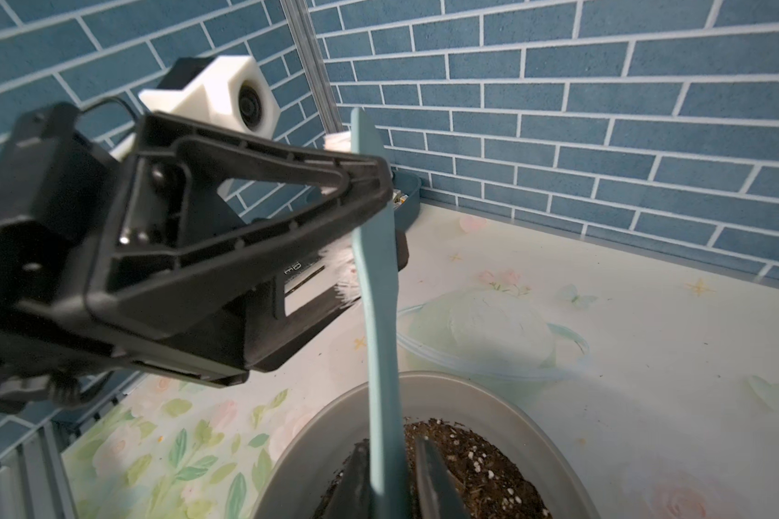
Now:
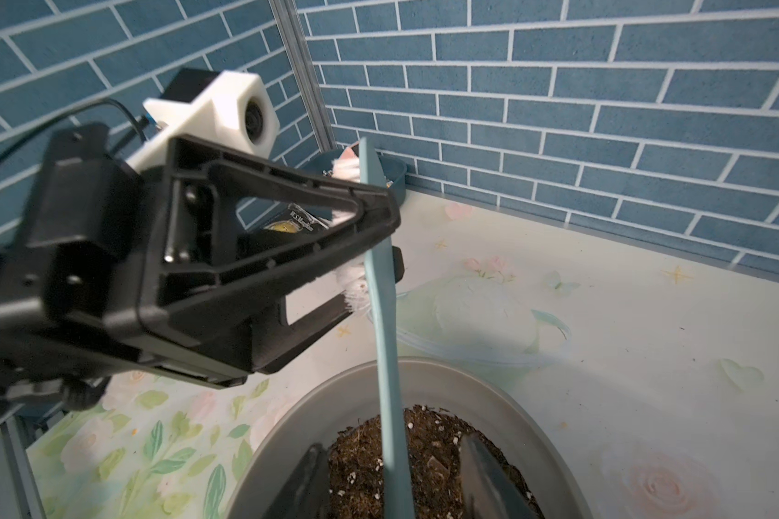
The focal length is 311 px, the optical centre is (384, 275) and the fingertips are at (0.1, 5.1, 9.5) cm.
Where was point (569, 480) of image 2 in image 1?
[584, 497]
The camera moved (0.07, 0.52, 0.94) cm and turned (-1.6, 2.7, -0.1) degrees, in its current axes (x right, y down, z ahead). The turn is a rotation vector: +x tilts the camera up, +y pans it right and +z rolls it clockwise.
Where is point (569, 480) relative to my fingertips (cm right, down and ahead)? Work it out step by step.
Match in image 1: (584, 497)
Lens distortion: small
With the camera's turn undone = (584, 497) rotated by (1.6, -2.7, 0.1) degrees = (560, 479)
Parallax in x = 560 - 569 = -9 px, too small to triangulate
Depth by eye ~ 17.5 cm
Right of the camera ~ 10.4 cm
Down from the camera ~ 10.8 cm
From the fingertips = (right, down, depth) - fingertips = (10.4, 10.8, 17.5) - (0.1, 5.1, 9.5) = (10.3, 5.7, 8.0) cm
Between the fingers? no
